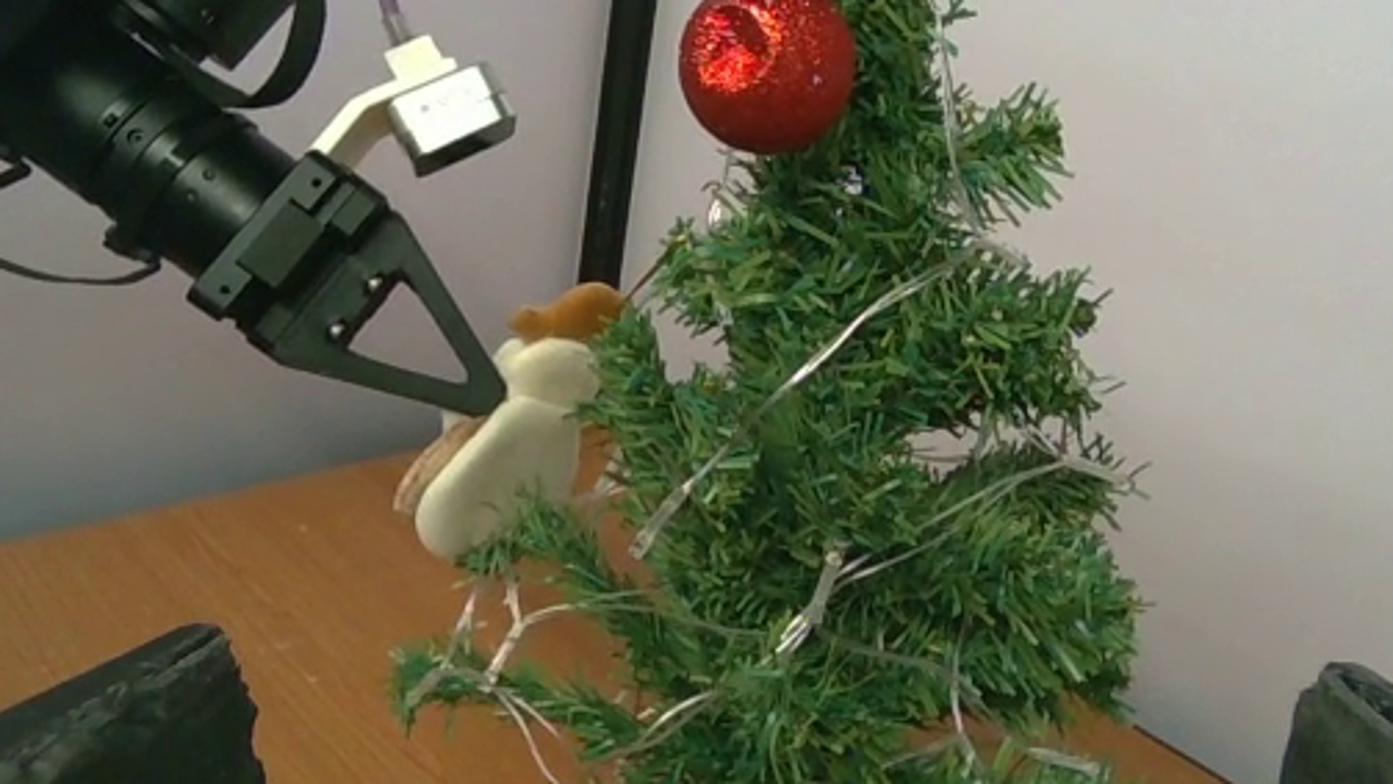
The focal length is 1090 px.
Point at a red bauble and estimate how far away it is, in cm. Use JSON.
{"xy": [768, 51], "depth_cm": 28.0}
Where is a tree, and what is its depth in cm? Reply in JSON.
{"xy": [865, 619], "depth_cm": 33.6}
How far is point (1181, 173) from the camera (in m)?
0.663
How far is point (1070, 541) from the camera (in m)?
0.350
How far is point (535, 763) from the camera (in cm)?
57.9
